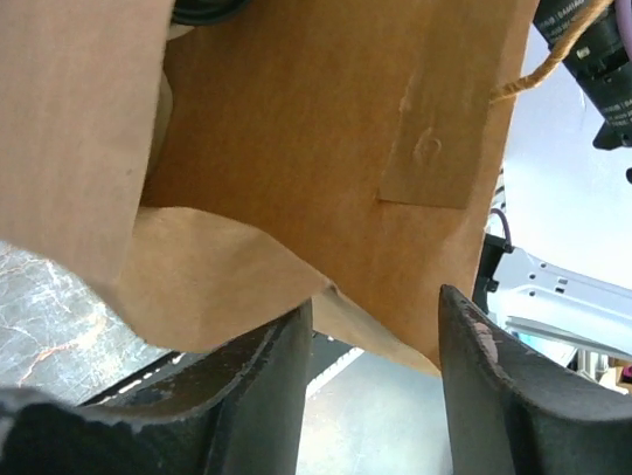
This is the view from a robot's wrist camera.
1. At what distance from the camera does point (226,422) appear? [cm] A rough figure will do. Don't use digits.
seven centimetres
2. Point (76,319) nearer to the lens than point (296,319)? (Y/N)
N
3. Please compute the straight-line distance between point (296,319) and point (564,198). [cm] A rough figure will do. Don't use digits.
seventy-five centimetres
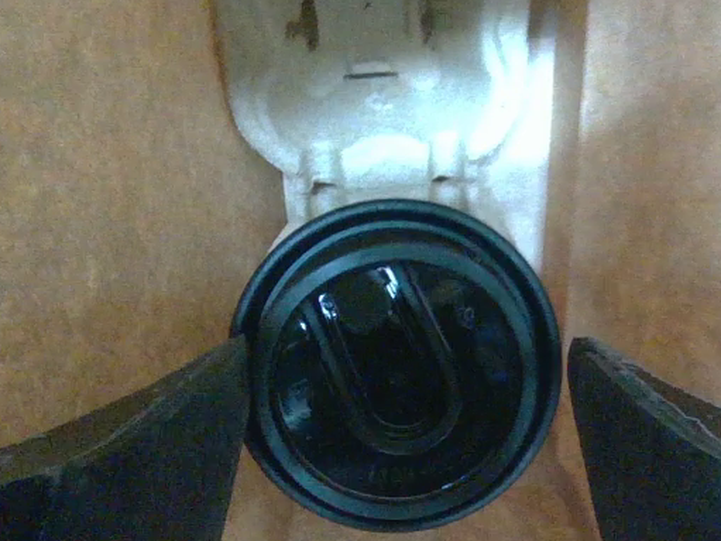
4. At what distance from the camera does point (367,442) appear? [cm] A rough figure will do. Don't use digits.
fifteen centimetres
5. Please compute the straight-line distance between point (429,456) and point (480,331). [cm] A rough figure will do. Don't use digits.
three centimetres
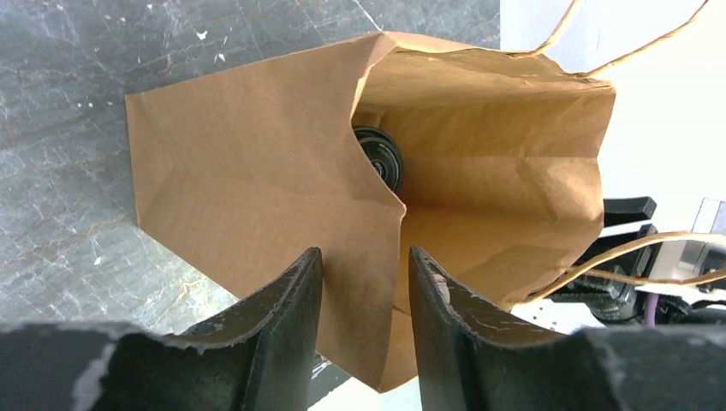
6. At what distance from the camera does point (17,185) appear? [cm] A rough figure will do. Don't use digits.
twenty-eight centimetres
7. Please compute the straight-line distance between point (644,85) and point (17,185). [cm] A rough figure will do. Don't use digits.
eighty-four centimetres
